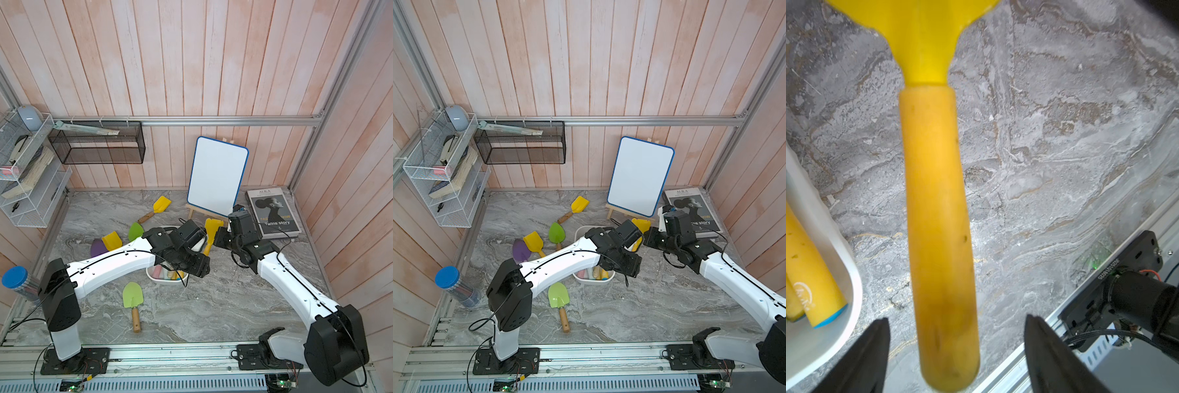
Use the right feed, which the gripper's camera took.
gripper has to go left to reach the box @ (852, 272)? yes
How far does the hand have to reach forward to get level with the box @ (852, 272) in m? about 0.05 m
